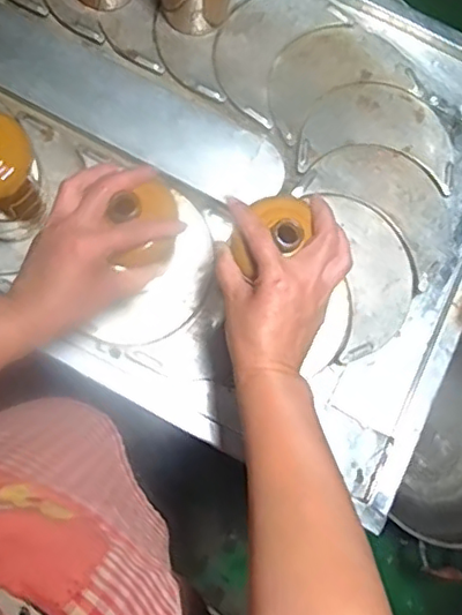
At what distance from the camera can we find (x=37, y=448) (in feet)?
1.968

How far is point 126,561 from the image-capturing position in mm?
495

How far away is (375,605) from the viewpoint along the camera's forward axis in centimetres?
38.3

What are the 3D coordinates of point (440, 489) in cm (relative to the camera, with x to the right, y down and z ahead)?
(38.5, 33.0, 129.2)

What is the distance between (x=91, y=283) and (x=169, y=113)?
27.2 centimetres

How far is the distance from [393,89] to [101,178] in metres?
0.388

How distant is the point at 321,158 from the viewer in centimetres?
71.5

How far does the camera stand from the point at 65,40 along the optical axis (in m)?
0.697

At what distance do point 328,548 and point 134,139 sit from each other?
45.0cm

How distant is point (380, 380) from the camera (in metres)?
0.703

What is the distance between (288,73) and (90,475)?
47.6 centimetres

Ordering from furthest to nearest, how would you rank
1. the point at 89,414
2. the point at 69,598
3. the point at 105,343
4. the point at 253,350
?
the point at 89,414
the point at 105,343
the point at 253,350
the point at 69,598

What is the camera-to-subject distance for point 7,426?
641 millimetres

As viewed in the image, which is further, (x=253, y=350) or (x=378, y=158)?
(x=378, y=158)

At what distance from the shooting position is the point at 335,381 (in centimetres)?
69.7

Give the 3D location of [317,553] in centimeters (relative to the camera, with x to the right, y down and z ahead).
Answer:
(4.9, 14.0, 40.7)

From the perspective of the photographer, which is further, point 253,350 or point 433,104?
point 433,104

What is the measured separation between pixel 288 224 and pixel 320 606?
263 millimetres

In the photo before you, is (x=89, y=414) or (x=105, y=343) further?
(x=89, y=414)

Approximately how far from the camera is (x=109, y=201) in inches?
19.92

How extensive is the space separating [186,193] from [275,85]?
0.166m

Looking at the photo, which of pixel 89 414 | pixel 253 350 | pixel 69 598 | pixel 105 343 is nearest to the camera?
pixel 69 598

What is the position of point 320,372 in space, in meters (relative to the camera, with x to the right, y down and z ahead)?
(0.090, 0.063, 0.694)
